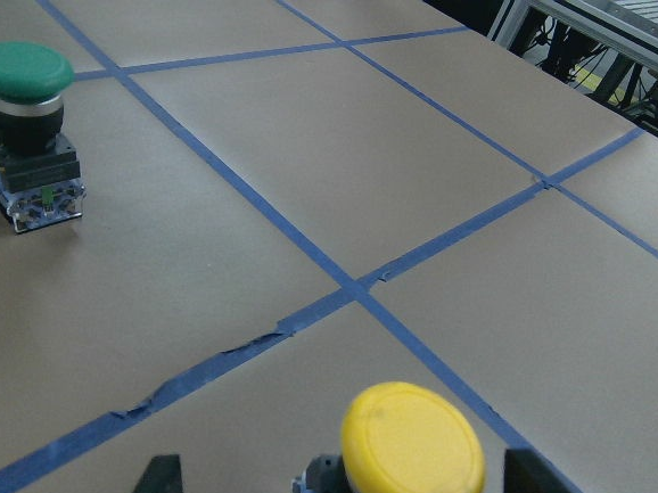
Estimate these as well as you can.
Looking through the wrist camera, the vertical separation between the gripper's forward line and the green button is 0.130 m up.
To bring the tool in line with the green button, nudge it left.
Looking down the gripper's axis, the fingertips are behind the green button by 0.060 m.
